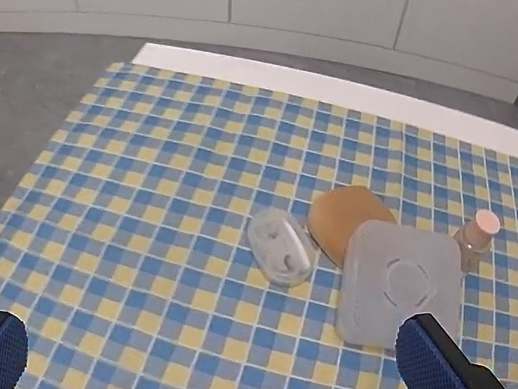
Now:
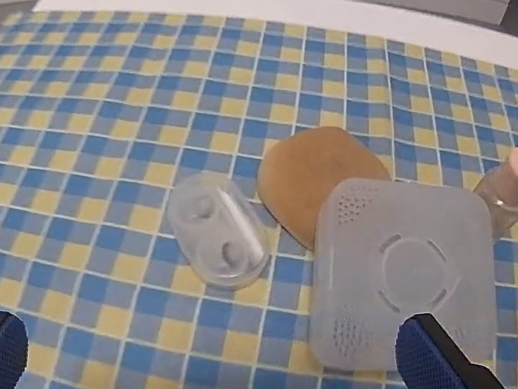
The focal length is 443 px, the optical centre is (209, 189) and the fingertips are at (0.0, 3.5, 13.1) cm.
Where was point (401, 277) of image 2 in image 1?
[399, 286]
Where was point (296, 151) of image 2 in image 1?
[334, 201]
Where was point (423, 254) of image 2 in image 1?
[414, 273]
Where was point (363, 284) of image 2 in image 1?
[374, 286]
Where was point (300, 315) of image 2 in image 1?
[331, 308]
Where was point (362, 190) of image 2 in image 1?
[377, 227]
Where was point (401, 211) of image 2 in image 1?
[401, 243]
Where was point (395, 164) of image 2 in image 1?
[401, 216]
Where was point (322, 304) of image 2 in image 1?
[346, 300]
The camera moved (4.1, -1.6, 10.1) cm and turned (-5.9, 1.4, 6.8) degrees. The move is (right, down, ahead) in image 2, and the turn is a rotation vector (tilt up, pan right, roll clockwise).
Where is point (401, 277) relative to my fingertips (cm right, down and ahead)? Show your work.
Same point in image 1: (399, 286)
Lens distortion: significant, but it mostly cancels in the depth
Without the rotation = (399, 286) rotated by (5.9, -1.4, -6.8) degrees = (391, 217)
Shift in y = 217 - 277 = -60 px
Pixels from centre = 217 - 189 = 28 px
Depth = (focal length · move down - pixels from centre · move ahead) / shift = (443 · (-1.6) - 28 · 10.1) / (-60) = (-708.8 - 282.8) / (-60) = -991.6 / (-60) = 16.5 cm
Right of the camera ≈ 7.8 cm
Down from the camera ≈ 3.5 cm
Offset = (right, down, depth) - fingertips = (7.8, 3.5, 16.5) - (0.0, 3.5, 13.1) = (7.8, 0.0, 3.4) cm
Between the fingers? no
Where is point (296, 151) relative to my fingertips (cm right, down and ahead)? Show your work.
Same point in image 1: (334, 201)
Lens distortion: too large to triangulate
Depth ≈ 22.0 cm
Right of the camera = (x - centre x) · depth / focal length = (296 - 209) · 22.0 / 443 = 4.3 cm
Down from the camera = (y - centre y) · depth / focal length = (151 - 189) · 22.0 / 443 = -1.9 cm
Offset = (right, down, depth) - fingertips = (4.3, -1.9, 22.0) - (0.0, 3.5, 13.1) = (4.3, -5.4, 8.9) cm
Between the fingers? no
